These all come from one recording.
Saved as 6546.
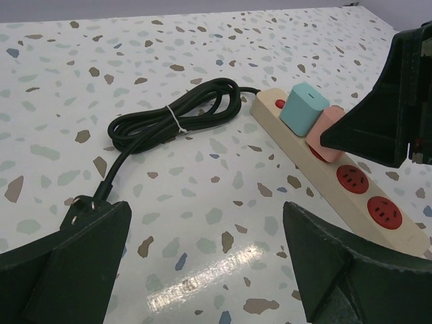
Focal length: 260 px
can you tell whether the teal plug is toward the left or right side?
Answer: right
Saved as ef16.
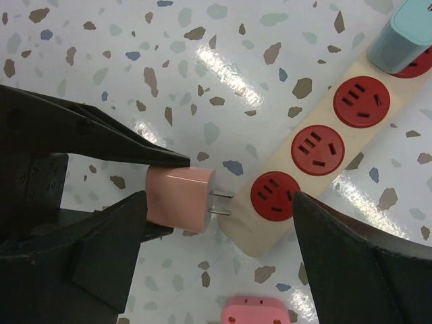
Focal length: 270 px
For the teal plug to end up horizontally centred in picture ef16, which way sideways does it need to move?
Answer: left
